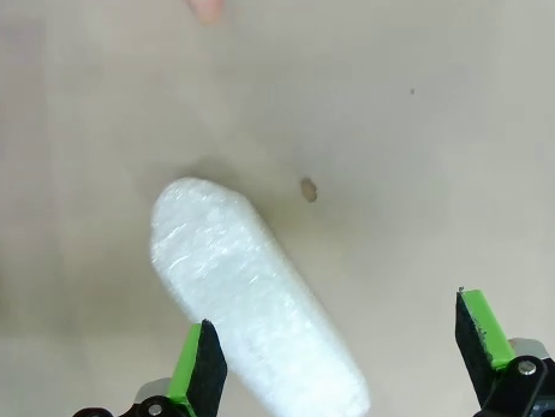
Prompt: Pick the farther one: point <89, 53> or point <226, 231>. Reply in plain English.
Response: Point <89, 53>.

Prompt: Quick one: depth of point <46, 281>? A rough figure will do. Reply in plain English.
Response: The depth is 28cm.

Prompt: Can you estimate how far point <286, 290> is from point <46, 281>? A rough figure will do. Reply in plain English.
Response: Straight line: 18cm.

